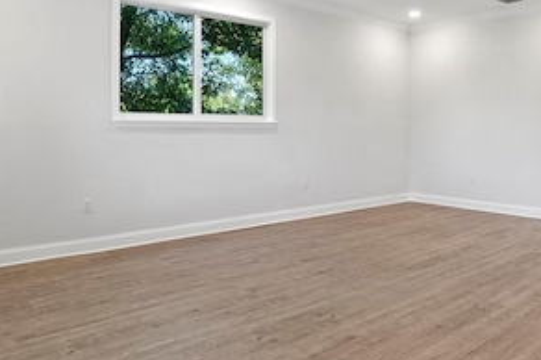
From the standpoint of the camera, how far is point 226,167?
572cm

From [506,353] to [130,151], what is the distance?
12.7ft

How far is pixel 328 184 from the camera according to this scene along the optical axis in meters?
6.55

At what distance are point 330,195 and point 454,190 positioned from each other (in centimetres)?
181

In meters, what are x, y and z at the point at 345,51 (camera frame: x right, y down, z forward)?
(1.03, -1.74, 6.54)

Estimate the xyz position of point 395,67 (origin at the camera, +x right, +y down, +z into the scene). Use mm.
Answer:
(1875, -1672, 7125)

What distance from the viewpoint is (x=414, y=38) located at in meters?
7.17

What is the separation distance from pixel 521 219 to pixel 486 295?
116 inches

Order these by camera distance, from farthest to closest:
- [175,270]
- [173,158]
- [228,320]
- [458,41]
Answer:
[458,41] > [173,158] > [175,270] > [228,320]

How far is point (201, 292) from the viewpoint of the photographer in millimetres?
3690

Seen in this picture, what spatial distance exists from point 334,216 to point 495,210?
7.00ft

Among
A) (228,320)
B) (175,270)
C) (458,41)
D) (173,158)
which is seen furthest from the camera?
(458,41)

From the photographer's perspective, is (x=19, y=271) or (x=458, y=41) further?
(x=458, y=41)

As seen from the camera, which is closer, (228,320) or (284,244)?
(228,320)

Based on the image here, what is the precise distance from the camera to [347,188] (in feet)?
22.1

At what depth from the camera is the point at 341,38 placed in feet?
21.3

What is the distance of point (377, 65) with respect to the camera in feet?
22.6

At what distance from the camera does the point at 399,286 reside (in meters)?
3.48

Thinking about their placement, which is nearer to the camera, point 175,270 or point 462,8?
point 175,270

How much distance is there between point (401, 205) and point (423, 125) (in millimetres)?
1240

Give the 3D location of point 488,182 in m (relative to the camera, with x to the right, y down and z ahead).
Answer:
(2.93, 0.05, 6.31)

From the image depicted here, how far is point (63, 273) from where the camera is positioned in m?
4.37

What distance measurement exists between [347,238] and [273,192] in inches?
50.9
